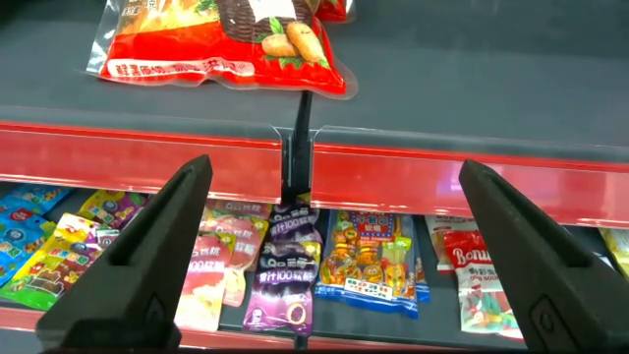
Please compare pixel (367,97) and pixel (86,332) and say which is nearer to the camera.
pixel (86,332)
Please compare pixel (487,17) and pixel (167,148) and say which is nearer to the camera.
pixel (167,148)
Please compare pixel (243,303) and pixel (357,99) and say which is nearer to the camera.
pixel (357,99)
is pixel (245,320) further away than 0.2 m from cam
yep
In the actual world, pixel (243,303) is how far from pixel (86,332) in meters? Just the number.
0.466
